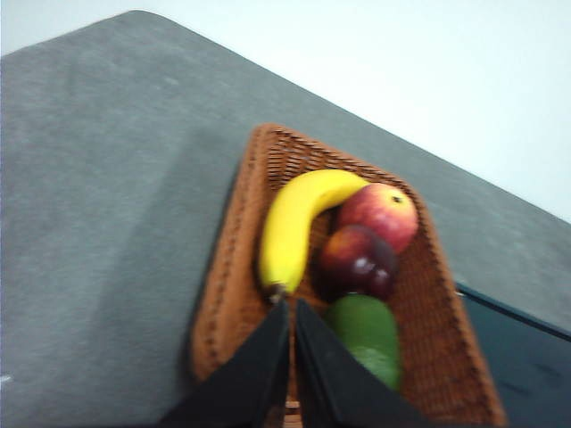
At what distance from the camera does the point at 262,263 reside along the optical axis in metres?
0.285

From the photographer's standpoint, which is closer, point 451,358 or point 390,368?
point 390,368

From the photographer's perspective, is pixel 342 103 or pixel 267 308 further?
pixel 342 103

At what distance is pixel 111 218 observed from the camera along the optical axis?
0.992 feet

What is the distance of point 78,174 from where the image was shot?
1.047 feet

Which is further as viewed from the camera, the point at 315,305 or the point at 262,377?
the point at 315,305

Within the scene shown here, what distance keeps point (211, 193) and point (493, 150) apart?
586 mm

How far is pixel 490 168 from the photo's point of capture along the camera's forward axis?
30.25 inches

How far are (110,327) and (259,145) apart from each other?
0.187 meters

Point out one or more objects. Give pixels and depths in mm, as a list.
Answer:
- dark purple fruit (359, 260): 301 mm
- red fruit (379, 215): 346 mm
- banana (299, 218): 320 mm
- wicker basket (224, 285): 227 mm

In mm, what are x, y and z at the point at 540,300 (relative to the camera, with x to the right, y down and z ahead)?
(318, 111, 522)

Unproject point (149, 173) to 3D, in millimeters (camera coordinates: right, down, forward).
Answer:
(-126, -36, 358)

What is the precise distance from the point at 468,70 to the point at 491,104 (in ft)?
0.250

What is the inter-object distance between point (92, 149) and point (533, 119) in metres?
0.697

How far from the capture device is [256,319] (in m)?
0.286

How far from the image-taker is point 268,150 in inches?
15.20

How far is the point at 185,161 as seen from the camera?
393 mm

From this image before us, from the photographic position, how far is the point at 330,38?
651 mm
